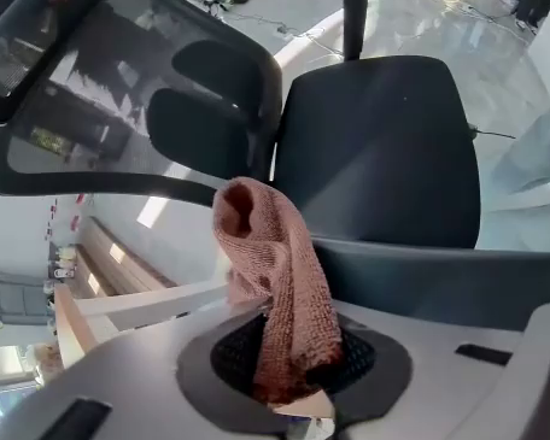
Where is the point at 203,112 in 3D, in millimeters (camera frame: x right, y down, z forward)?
(-144, -208, 313)

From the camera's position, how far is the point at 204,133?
0.324m

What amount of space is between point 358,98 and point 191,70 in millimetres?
380

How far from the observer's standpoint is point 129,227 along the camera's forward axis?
54.17 inches

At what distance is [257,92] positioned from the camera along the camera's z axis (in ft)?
1.262

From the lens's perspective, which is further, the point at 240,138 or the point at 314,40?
the point at 314,40

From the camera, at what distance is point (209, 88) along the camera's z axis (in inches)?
12.07

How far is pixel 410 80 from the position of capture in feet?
0.970

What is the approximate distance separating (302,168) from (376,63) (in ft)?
1.153

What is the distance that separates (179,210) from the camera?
117.2 centimetres

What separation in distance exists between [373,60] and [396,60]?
0.060m

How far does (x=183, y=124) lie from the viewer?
0.966 feet

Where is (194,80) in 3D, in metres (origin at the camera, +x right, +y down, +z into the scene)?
(-0.160, -0.269, 0.284)

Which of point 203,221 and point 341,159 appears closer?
point 341,159

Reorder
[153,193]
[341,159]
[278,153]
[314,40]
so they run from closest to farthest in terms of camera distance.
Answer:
[153,193] < [341,159] < [278,153] < [314,40]

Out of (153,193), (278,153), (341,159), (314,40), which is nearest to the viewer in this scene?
(153,193)

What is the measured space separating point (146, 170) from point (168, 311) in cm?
31.9

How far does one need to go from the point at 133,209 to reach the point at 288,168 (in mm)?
1580

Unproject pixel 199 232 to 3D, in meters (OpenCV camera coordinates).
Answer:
(-0.467, 0.078, 1.095)

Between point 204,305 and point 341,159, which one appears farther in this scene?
point 204,305

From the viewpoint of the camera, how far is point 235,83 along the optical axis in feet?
1.112

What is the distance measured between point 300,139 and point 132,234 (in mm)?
1613

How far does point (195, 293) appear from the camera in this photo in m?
0.481
